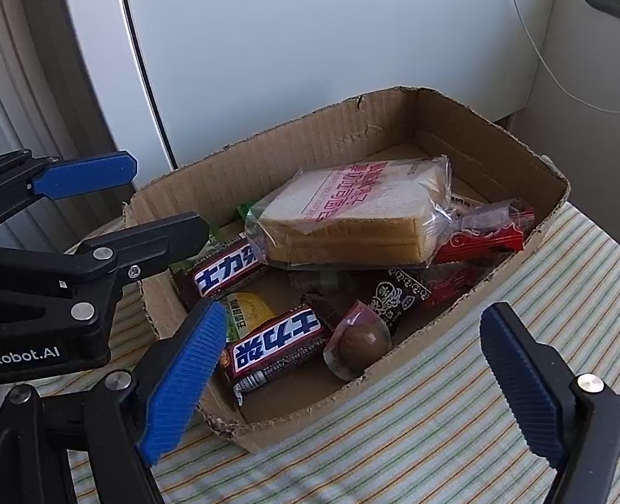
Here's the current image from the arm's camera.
| the spot at <84, 273> depth (from camera) | 0.104 m |
| range to the spot at <612, 48> | 0.374 m |
| Distance (the spot at <84, 273>, the spot at <243, 160>) | 0.176 m |
| lens-to-spot at <438, 149> distance | 0.310 m |
| Euclidean distance the spot at <339, 282> to the spot at <438, 149> | 0.161 m |
| estimated depth of the spot at <486, 470> | 0.168 m |
